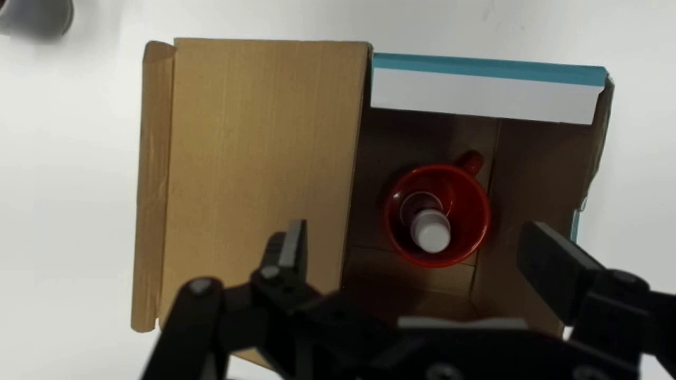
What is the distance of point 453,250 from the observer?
35.3 centimetres

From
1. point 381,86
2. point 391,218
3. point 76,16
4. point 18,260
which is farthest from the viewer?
point 18,260

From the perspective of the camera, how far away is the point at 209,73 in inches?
11.06

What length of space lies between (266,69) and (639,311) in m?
0.239

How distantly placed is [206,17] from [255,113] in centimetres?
19.1

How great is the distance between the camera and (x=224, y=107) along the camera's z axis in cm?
28.0

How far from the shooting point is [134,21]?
0.400m

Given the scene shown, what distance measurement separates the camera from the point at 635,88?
39.2 cm

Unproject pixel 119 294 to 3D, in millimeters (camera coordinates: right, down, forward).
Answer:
(-251, 119, 445)

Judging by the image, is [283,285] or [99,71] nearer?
[283,285]

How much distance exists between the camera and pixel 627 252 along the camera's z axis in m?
0.417

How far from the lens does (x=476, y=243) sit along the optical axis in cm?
33.9

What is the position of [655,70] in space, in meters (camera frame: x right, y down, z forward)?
(0.317, -0.121, 0.389)

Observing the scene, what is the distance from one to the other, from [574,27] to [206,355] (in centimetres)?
44.8

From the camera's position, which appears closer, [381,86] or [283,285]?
[283,285]

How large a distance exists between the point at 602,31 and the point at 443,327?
41.9cm

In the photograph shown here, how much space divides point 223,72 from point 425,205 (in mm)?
212

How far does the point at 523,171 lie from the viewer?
348mm

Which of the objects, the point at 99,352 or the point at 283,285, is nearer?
the point at 283,285

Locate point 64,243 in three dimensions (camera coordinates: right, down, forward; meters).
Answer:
(-0.310, 0.059, 0.437)

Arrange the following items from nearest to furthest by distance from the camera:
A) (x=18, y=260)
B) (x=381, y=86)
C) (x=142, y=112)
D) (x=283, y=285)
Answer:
(x=283, y=285), (x=381, y=86), (x=142, y=112), (x=18, y=260)

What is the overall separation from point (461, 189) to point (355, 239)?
0.430 ft

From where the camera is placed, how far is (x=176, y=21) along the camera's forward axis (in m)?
0.398
